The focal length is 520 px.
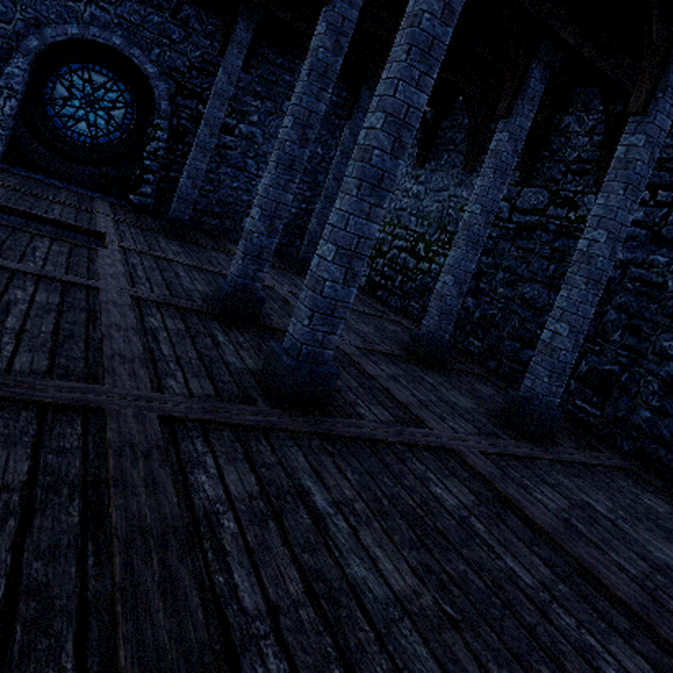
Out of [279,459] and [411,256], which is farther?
[411,256]

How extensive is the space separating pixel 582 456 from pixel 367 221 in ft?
13.3

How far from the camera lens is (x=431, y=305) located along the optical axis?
852 cm

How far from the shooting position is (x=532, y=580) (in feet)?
11.0

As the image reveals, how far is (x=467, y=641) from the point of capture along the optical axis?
8.77 ft

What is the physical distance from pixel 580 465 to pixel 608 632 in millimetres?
3161

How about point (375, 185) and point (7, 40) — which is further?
point (7, 40)

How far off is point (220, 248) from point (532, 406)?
878 centimetres

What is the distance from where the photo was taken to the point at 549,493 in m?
4.83

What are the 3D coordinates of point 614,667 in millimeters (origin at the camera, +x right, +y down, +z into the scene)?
(1478, 1728, 2802)

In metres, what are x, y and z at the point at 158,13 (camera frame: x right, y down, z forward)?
(-4.41, -8.08, 12.92)

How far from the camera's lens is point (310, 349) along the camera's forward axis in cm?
480

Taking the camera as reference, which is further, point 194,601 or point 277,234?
point 277,234

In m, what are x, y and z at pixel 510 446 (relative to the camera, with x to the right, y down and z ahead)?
(1.91, 1.18, 5.68)

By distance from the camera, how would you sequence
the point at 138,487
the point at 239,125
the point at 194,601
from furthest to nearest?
the point at 239,125 → the point at 138,487 → the point at 194,601

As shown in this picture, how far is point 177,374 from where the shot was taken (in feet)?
15.3

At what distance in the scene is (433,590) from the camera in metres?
2.96

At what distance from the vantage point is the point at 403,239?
47.3ft

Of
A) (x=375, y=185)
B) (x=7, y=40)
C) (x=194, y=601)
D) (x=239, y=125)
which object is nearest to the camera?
(x=194, y=601)

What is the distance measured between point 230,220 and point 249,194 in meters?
0.95

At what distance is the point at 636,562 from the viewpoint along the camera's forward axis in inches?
159

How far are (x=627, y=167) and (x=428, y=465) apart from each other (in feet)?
14.0

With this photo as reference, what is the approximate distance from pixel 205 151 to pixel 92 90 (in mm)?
4628
